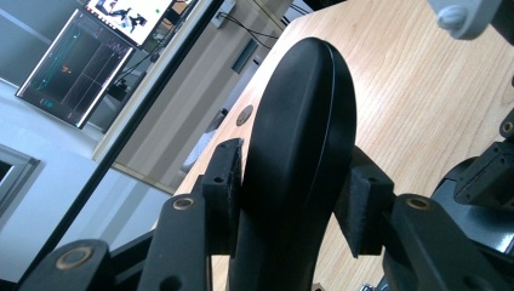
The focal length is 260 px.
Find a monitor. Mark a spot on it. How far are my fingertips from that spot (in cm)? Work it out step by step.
Where the fingertips would meet: at (279, 162), depth ≈ 11.4 cm
Monitor: at (64, 86), depth ≈ 158.6 cm
Ahead = object depth - fingertip depth = 158.6 - 11.4 = 147.2 cm
Right of the fingertips ≈ -118.1 cm
Down from the fingertips ≈ -36.5 cm
Total distance = √(ahead² + right² + down²) = √(147.2² + (-118.1)² + (-36.5)²) = 192.2 cm
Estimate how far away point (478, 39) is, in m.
0.223
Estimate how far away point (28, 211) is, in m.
1.232
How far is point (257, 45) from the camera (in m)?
1.563
